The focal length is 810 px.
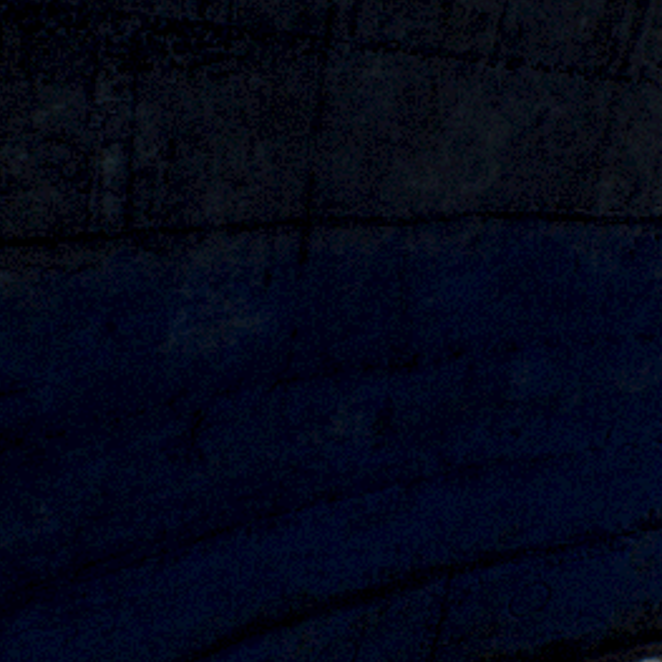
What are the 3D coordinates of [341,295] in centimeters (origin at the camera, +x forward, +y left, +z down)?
(166, -3, -8)

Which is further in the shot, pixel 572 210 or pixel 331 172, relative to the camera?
pixel 572 210

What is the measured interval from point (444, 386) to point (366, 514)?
352 millimetres

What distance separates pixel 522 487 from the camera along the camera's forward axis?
7.16ft

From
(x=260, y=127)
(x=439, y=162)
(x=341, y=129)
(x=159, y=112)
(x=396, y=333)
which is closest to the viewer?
(x=159, y=112)

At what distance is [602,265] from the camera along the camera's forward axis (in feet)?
6.42

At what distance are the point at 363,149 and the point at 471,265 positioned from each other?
1.37ft

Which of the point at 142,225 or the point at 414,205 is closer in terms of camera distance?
the point at 142,225

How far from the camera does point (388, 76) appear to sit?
4.88 ft

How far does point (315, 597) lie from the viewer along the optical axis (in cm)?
200

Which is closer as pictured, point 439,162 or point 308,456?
point 439,162

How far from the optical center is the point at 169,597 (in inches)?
68.8

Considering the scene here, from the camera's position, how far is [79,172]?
124 centimetres

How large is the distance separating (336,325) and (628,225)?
0.80 meters

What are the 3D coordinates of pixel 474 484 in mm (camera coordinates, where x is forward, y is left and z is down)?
(2113, -374, 379)

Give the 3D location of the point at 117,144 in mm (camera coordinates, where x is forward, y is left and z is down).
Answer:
(1259, 332, -297)

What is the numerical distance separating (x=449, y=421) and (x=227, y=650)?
0.70m

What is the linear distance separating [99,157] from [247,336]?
1.55 ft

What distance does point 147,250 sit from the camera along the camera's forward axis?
1.37 metres

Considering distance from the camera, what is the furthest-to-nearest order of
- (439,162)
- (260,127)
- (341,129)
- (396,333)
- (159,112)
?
(396,333), (439,162), (341,129), (260,127), (159,112)

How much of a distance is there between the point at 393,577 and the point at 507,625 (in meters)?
0.50

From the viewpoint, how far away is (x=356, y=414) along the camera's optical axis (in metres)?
1.82

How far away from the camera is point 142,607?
5.62 feet
